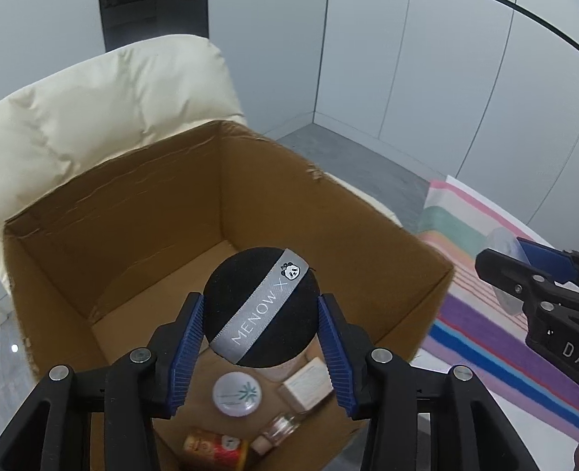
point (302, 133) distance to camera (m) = 1.559
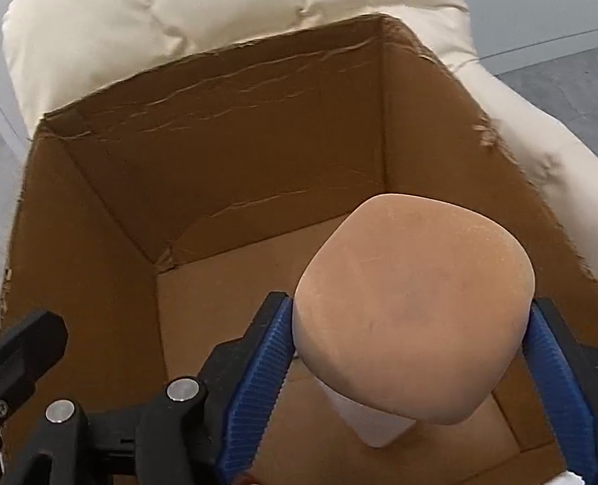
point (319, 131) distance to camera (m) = 0.368
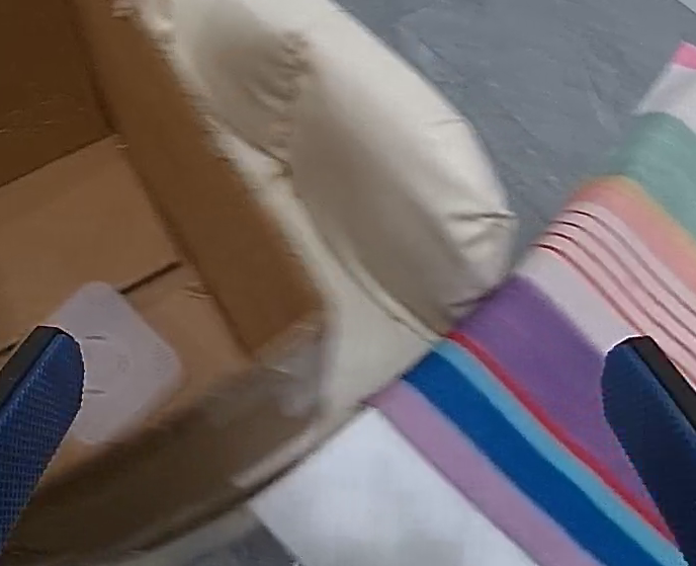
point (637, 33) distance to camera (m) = 1.111
